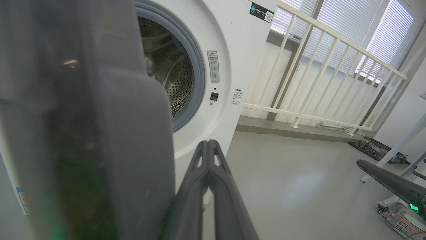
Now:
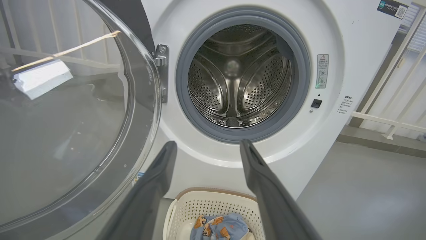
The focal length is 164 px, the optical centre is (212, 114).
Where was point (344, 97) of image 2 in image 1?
[235, 90]
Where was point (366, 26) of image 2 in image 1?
[242, 27]
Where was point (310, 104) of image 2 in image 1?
[208, 97]
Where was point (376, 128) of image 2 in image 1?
[286, 120]
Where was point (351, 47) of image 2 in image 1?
[233, 45]
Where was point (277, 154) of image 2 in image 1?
[189, 146]
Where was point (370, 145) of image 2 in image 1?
[282, 134]
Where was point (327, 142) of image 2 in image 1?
[227, 130]
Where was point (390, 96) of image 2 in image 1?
[293, 93]
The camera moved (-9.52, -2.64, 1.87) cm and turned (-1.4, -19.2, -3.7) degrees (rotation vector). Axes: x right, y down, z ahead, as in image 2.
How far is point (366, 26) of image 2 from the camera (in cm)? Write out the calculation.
Match in image 1: (242, 27)
Lens distortion: too large to triangulate
Depth: about 28.7 cm
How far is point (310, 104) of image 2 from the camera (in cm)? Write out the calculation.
Match in image 1: (208, 97)
Lens distortion: small
Without the rotation = (208, 97) rotated by (1.4, 19.2, 3.7) degrees = (266, 94)
Parallax in x = 266 - 310 = -44 px
Pixels from centre = 266 - 212 = 54 px
Depth = (focal length * move right - pixels from centre * move ahead) / parallax = (164 * (-9.52) - 54 * 1.87) / (-44) = (-1561.28 - 100.98) / (-44) = -1662.26 / (-44) = 37.8 cm
